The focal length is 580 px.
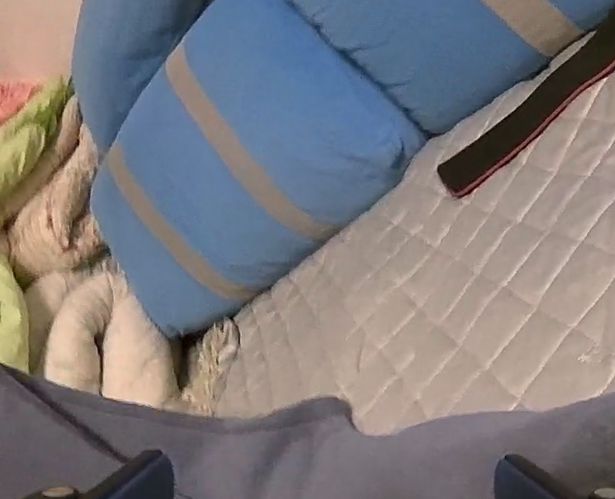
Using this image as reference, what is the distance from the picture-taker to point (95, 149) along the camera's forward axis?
41.74 inches

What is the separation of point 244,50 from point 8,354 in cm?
56.5

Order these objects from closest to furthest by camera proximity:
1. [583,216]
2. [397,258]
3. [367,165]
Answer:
[583,216]
[397,258]
[367,165]

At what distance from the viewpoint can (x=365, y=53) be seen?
1.804 ft

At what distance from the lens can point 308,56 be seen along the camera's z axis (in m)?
0.608

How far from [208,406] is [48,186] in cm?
54.6

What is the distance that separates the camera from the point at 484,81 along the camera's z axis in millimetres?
495

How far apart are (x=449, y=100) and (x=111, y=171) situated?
0.565 metres

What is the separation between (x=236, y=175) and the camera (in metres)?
0.722

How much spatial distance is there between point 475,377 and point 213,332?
2.102 ft

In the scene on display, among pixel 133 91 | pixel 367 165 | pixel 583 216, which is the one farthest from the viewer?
pixel 133 91

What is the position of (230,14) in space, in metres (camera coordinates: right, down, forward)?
(-0.093, -0.283, 0.645)

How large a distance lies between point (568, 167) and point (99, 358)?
79.3 cm

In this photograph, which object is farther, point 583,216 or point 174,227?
point 174,227

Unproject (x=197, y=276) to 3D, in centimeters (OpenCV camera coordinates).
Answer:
(-16.6, 3.9, 86.2)

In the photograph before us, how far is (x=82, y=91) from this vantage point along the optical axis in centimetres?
98.2

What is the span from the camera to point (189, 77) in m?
0.703

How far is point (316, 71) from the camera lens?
60.8cm

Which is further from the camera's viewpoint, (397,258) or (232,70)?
(232,70)

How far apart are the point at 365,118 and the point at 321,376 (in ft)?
0.902

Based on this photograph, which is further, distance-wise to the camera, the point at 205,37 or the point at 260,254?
the point at 260,254

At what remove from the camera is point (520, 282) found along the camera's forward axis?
330mm

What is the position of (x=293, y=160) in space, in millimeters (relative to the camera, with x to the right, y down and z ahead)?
(-17, -104, 663)
